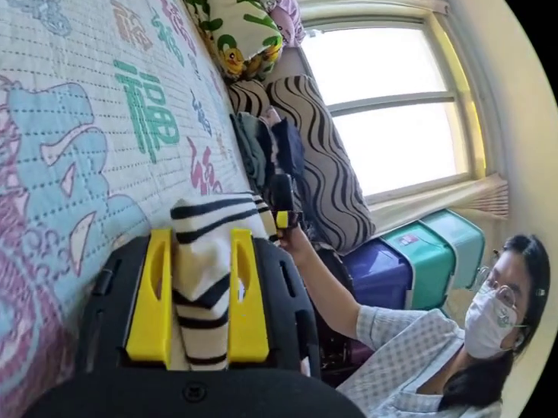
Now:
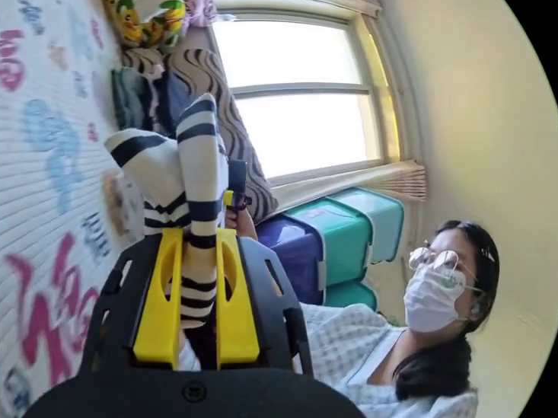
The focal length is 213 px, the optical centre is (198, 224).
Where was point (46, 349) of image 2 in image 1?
hidden
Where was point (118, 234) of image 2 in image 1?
hidden
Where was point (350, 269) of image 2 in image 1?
[433, 295]
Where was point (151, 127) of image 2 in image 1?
[272, 171]
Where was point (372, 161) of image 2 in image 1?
[461, 175]
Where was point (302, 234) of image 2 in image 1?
[396, 264]
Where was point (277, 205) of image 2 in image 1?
[375, 230]
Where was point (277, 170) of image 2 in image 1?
[373, 188]
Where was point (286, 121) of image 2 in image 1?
[380, 137]
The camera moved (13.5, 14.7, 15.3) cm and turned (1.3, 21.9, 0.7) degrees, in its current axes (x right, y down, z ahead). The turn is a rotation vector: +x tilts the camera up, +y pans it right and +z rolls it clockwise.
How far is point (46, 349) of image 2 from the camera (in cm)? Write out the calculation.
Match in image 1: hidden, so can't triangulate
Depth by eye: about 16.0 cm
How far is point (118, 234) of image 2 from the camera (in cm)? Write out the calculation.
Match in image 1: hidden, so can't triangulate
Depth by eye: about 45.4 cm
